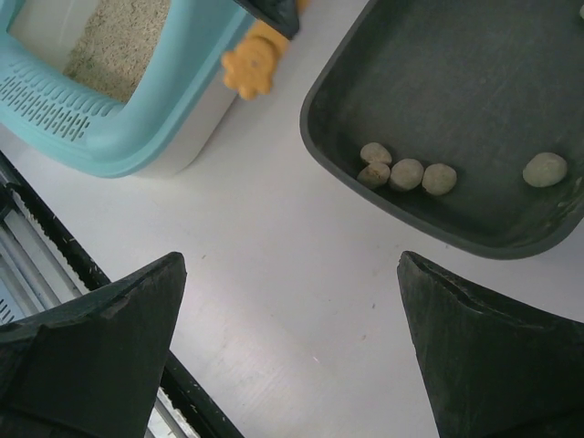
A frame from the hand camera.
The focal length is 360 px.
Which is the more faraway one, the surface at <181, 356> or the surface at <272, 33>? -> The surface at <181, 356>
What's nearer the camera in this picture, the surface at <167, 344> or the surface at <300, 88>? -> The surface at <167, 344>
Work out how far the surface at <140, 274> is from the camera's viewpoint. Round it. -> Roughly 11 centimetres
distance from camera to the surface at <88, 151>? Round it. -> Roughly 35 centimetres
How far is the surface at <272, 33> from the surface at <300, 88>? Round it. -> Roughly 19 centimetres
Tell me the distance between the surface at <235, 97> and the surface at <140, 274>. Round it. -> Roughly 38 centimetres
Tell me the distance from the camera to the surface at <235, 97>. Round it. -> Roughly 45 centimetres
